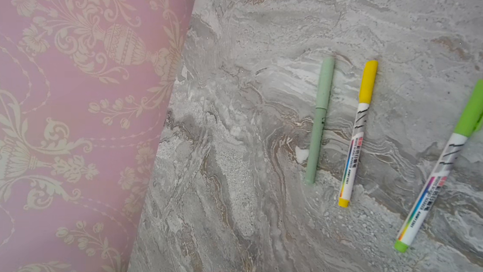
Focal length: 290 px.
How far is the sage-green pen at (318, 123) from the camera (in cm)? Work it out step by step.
Physical size ≈ 13.9 cm
Opposite edges: (309, 184), (329, 56)
Apparent size = √((329 − 309)² + (184 − 56)²) = 130 px
Distance from the camera = focal length × physical size / apparent size = 290 × 13.9 / 130 = 31.0 cm
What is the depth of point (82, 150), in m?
0.633
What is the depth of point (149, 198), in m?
0.635
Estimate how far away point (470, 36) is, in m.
0.243
